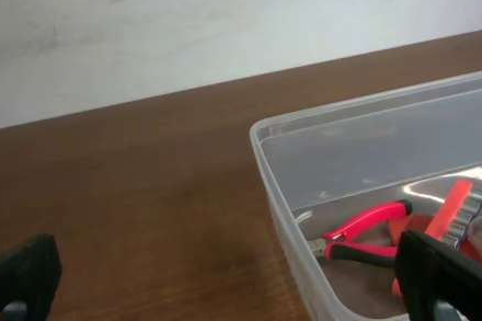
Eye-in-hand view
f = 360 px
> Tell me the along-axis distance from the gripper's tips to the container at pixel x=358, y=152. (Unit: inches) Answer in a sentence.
Projected onto the approach axis, the distance from the fingertips to the container at pixel x=358, y=152 comes to 8.1 in.
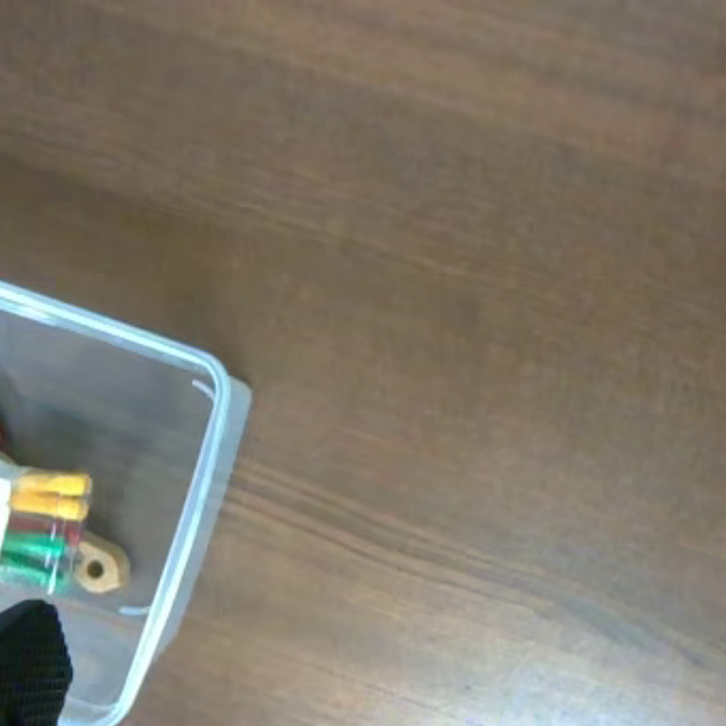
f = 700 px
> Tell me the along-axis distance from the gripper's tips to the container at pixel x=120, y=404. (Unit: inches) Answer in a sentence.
Projected onto the approach axis, the distance from the fingertips to the container at pixel x=120, y=404 comes to 12.0 in.
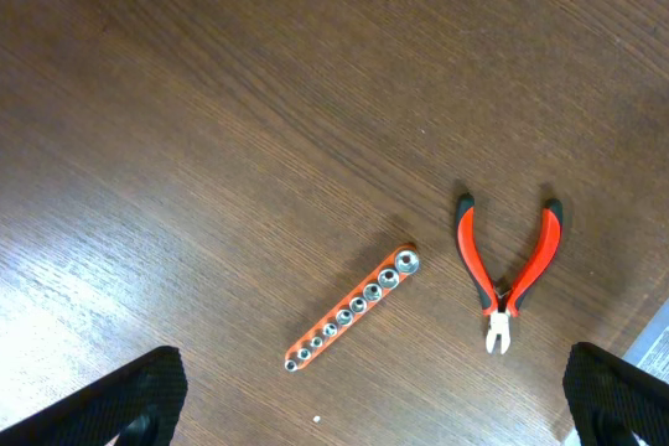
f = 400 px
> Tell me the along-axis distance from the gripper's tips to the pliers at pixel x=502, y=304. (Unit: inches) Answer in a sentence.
Projected onto the approach axis, the distance from the fingertips to the pliers at pixel x=502, y=304 comes to 5.9 in.
